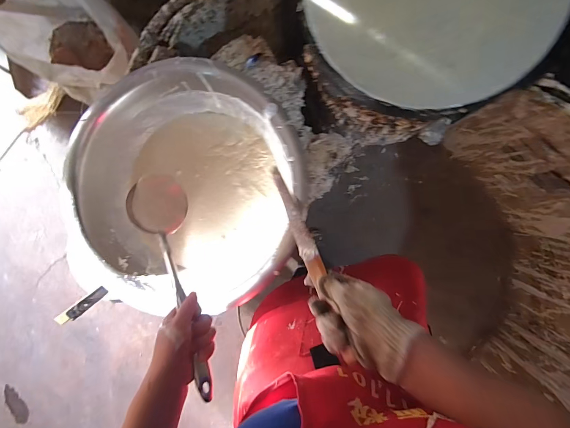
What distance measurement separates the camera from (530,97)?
597mm

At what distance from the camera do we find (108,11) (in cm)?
87.4

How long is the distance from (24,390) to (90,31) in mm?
1762

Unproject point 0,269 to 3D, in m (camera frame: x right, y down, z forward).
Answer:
(-1.456, 0.282, 1.587)

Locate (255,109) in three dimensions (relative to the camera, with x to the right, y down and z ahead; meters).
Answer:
(-0.061, -0.215, 0.640)

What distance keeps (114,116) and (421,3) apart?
621mm

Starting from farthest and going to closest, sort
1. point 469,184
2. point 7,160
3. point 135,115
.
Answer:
point 7,160 > point 469,184 > point 135,115

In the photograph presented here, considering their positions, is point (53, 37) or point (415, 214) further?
point (415, 214)

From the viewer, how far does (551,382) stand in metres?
0.989

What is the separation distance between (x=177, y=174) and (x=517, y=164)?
976 millimetres

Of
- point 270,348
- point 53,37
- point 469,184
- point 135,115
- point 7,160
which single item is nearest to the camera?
point 270,348

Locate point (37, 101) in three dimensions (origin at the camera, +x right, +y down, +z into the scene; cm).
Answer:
(-116.8, -53.2, 146.6)

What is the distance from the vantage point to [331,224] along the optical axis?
4.261ft

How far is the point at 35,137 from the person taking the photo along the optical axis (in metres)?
1.549

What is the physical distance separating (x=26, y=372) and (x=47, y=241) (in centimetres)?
69.6

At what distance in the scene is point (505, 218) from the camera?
1250 mm

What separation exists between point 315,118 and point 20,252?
160.9cm

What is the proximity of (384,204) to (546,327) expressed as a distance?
0.711m

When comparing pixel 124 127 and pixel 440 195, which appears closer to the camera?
pixel 124 127

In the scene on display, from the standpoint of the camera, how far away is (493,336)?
127.5cm

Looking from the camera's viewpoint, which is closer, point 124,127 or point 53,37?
point 124,127

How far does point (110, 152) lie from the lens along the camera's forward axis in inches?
27.98

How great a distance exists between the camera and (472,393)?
298 mm
